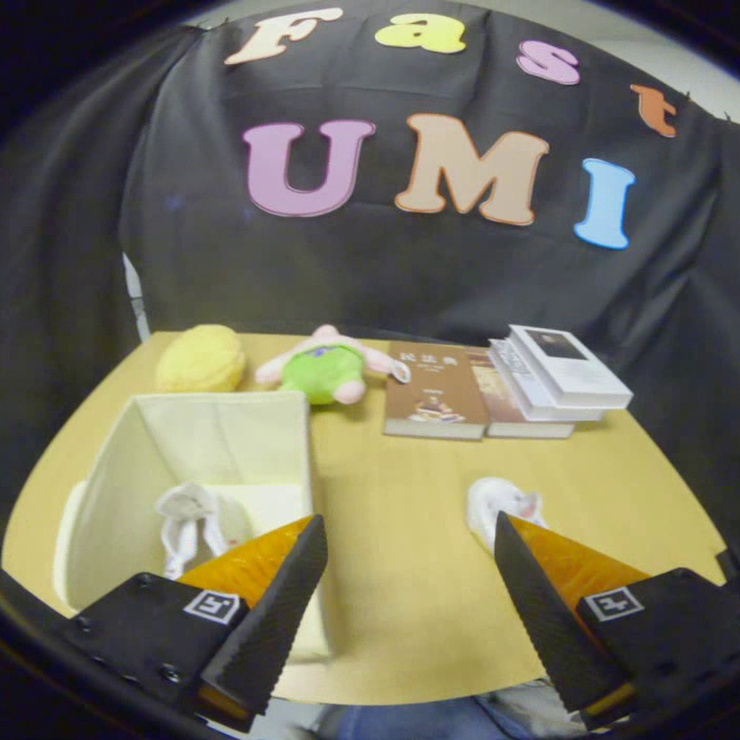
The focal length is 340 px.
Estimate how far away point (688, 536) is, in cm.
37.7
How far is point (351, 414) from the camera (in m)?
0.556
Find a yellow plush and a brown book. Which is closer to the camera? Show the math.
Yellow plush: at (199, 368), depth ≈ 48.2 cm
Brown book: at (433, 407), depth ≈ 54.7 cm
Depths: 48.2 < 54.7
Answer: yellow plush
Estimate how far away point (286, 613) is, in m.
0.080
